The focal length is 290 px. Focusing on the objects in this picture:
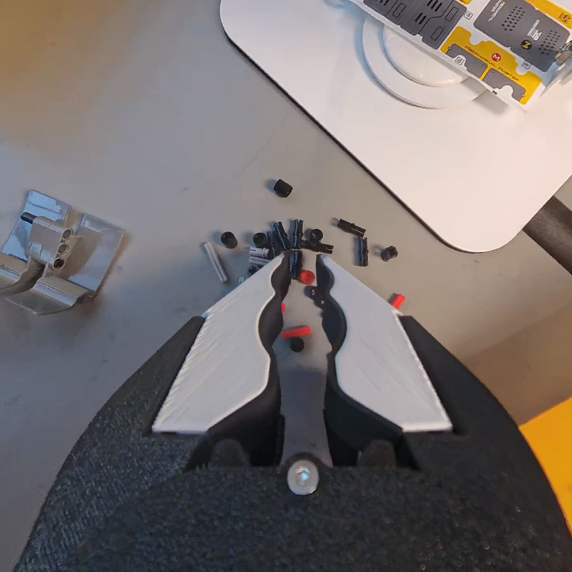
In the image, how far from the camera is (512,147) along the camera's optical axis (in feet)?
0.54

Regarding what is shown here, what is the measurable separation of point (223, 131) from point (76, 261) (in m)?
0.11

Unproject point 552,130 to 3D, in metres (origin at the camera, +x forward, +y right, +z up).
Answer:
(0.164, 0.160, 0.093)

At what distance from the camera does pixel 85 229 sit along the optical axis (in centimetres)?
17.0

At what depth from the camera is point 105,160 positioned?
0.580ft

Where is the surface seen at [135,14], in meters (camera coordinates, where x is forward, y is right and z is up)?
(0.188, -0.091, 0.166)

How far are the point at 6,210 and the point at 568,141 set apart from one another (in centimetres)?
32.6

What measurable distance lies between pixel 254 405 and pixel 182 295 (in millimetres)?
110

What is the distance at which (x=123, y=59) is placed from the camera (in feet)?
0.60

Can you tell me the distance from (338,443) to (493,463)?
0.359 feet

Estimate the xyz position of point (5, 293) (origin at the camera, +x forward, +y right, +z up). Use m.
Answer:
(0.169, -0.148, -0.004)

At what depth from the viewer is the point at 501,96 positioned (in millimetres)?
158

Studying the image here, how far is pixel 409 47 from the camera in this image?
0.17 meters

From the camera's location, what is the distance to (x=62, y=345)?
0.539 feet

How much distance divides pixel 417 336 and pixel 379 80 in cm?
16.0

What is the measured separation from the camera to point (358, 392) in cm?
6.9

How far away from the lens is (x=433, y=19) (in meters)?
0.17

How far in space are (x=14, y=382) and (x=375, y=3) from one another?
11.35 inches
